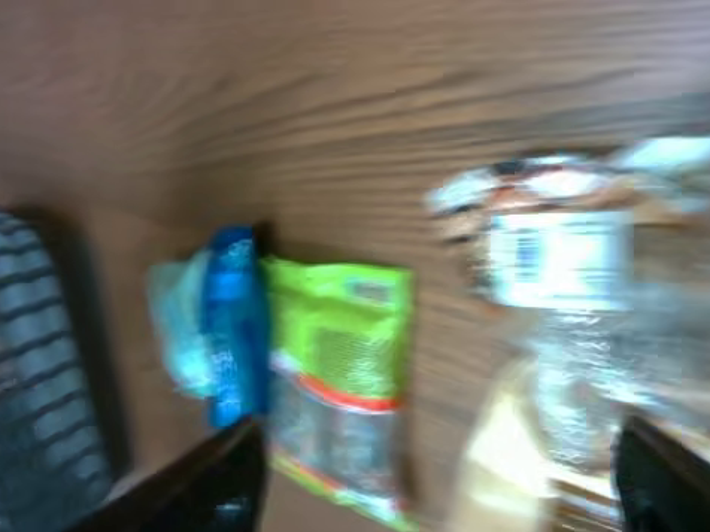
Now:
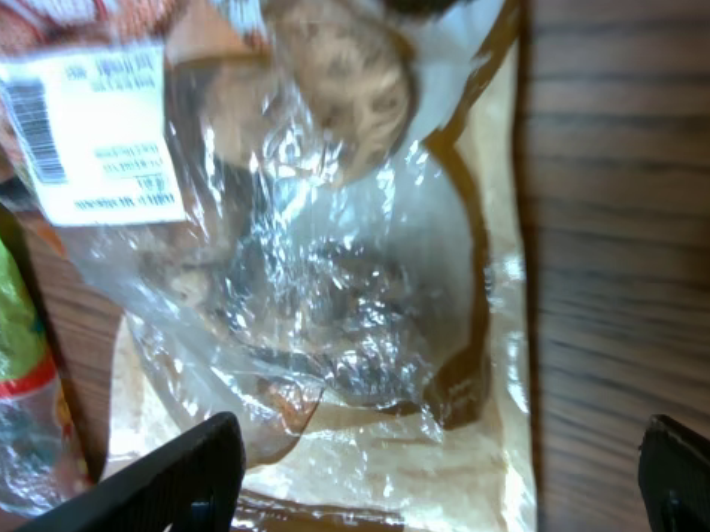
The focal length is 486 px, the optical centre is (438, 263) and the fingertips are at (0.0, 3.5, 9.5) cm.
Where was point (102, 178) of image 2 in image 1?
[569, 282]
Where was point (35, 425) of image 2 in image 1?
[385, 438]
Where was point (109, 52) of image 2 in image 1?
[591, 216]
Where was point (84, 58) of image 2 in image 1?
[573, 218]
